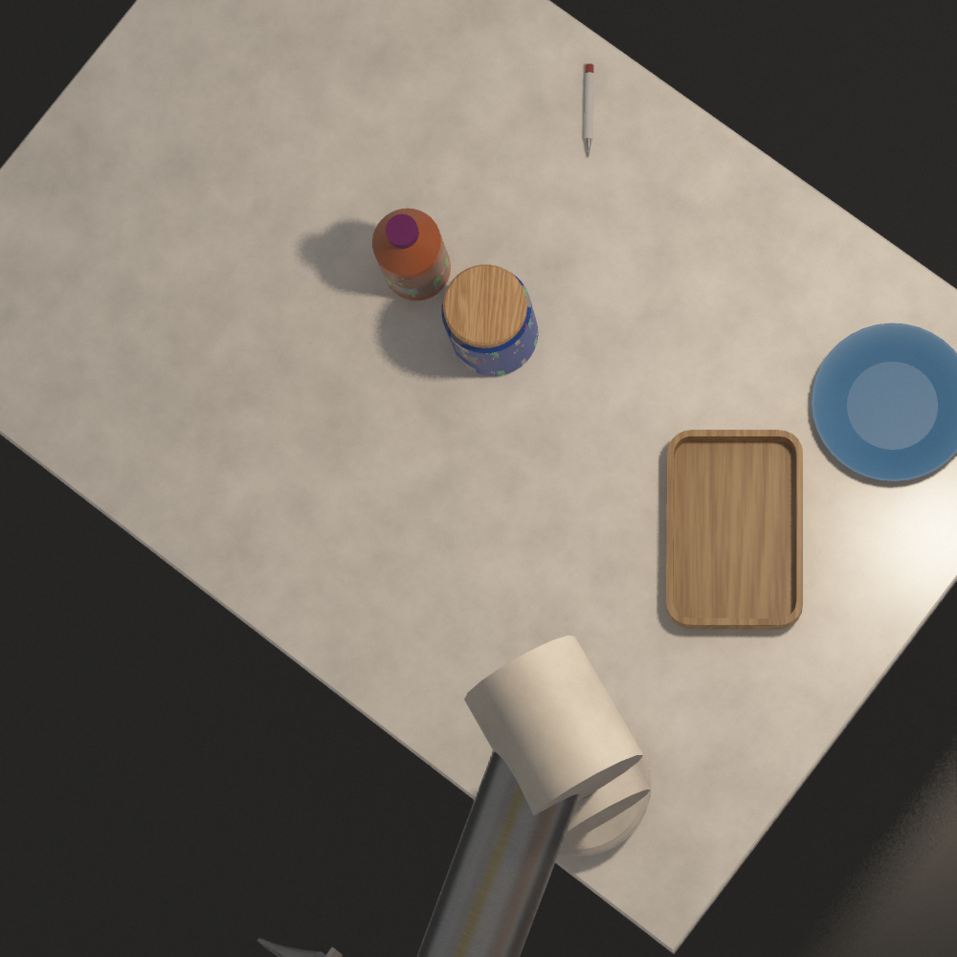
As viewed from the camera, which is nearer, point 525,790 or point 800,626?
point 525,790

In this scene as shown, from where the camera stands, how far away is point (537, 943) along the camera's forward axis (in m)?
3.986

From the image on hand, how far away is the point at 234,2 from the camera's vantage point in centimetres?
325.0

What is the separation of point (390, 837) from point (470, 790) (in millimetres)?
968

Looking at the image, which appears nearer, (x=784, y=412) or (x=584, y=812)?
(x=584, y=812)

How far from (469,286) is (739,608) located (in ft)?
1.300

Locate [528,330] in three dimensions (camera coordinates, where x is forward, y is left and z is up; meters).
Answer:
(3.071, -0.047, 0.139)

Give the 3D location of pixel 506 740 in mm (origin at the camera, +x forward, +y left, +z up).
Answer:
(2620, -23, -210)

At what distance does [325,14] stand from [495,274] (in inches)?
14.59

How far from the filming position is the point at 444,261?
10.251 ft

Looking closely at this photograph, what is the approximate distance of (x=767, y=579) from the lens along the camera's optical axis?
3.087 m

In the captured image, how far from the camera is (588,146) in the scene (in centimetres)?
318.2

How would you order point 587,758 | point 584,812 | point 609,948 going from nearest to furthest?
point 587,758 → point 584,812 → point 609,948

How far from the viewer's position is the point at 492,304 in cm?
304.2

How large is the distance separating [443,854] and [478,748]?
958mm

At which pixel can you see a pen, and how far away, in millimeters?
(589, 106), 3188 millimeters

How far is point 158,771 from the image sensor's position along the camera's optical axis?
160.17 inches

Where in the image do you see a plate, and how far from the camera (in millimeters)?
(888,402), 3109 millimeters

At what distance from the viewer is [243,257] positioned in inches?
125.88
